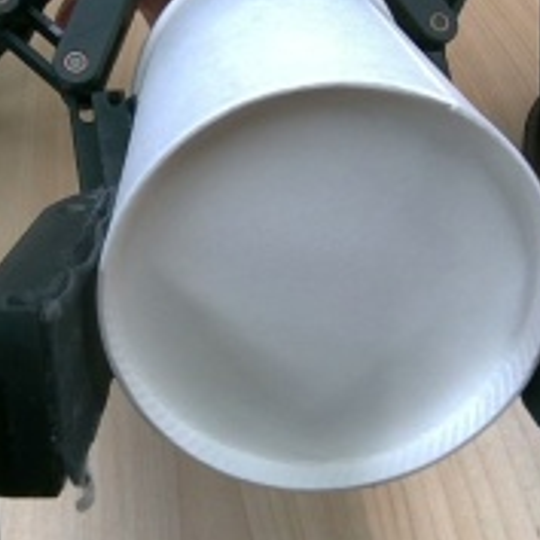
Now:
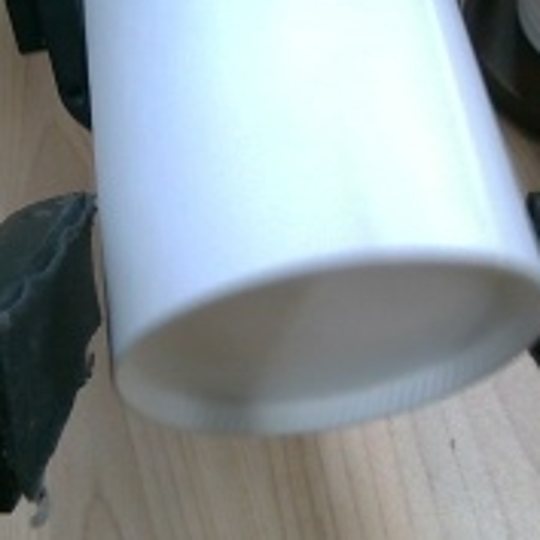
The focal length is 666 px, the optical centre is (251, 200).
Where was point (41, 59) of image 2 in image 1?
hidden
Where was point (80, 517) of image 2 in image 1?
out of view
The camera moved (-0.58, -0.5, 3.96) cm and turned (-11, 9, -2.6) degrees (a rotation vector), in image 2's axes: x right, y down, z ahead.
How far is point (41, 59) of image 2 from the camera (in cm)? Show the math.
Same point in image 1: hidden, so can't triangulate
Estimated depth ≈ 25.8 cm
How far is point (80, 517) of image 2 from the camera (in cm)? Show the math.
Same point in image 1: out of view, so can't triangulate
Estimated depth ≈ 17.2 cm
